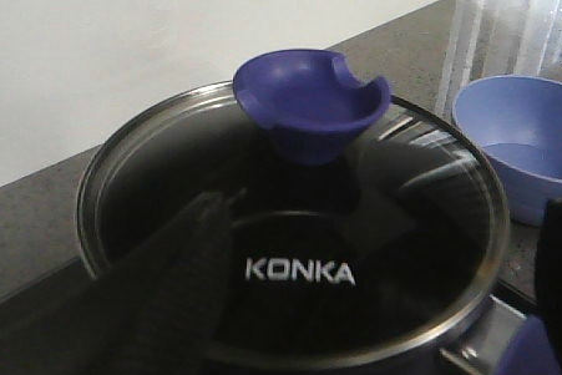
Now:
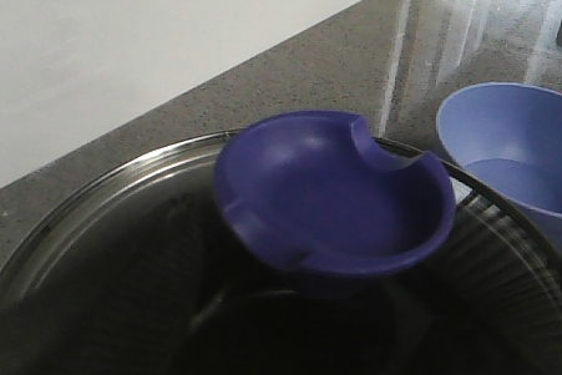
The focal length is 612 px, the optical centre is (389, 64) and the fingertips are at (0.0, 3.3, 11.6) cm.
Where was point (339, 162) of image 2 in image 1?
[322, 81]
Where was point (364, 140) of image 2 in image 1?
[341, 68]
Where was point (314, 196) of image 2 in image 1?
[298, 98]
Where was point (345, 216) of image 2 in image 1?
[313, 110]
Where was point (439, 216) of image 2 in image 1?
[375, 107]
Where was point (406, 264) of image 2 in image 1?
[343, 127]
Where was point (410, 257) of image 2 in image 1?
[347, 124]
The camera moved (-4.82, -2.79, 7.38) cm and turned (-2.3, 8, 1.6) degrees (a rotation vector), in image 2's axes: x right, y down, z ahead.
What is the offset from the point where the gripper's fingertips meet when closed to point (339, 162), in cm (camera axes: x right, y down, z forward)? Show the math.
In image 1: (322, 81)
Lens distortion: small
Without the rotation = (322, 81) rotated by (2.3, -8, -1.6) degrees = (234, 60)
Shift in x = 234 − 339 = -105 px
Pixels from centre = 234 − 389 = -155 px
Depth = (focal length × move right − pixels from centre × move ahead) / shift = (612 × (-4.82) − (-155) × 7.38) / (-105) = (-2949.84 − (-1143.9)) / (-105) = -1805.94 / (-105) = 17.2 cm
Right of the camera = (x − centre x) × depth / focal length = (339 − 389) × 17.2 / 612 = -1.4 cm
Down from the camera = (y − centre y) × depth / focal length = (162 − 64) × 17.2 / 612 = 2.8 cm
Offset = (right, down, depth) − fingertips = (-1.4, 2.8, 17.2) − (0.0, 3.3, 11.6) = (-1.4, -0.5, 5.6) cm
Between the fingers? no
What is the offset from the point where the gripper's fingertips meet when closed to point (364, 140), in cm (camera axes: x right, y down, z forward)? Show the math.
In image 1: (341, 68)
Lens distortion: small
Without the rotation = (341, 68) rotated by (2.3, -8, -1.6) degrees = (253, 46)
Shift in x = 253 − 364 = -111 px
Pixels from centre = 253 − 389 = -136 px
Depth = (focal length × move right − pixels from centre × move ahead) / shift = (612 × (-4.82) − (-136) × 7.38) / (-111) = (-2949.84 − (-1003.68)) / (-111) = -1946.16 / (-111) = 17.5 cm
Right of the camera = (x − centre x) × depth / focal length = (364 − 389) × 17.5 / 612 = -0.7 cm
Down from the camera = (y − centre y) × depth / focal length = (140 − 64) × 17.5 / 612 = 2.2 cm
Offset = (right, down, depth) − fingertips = (-0.7, 2.2, 17.5) − (0.0, 3.3, 11.6) = (-0.7, -1.1, 5.9) cm
Between the fingers? no
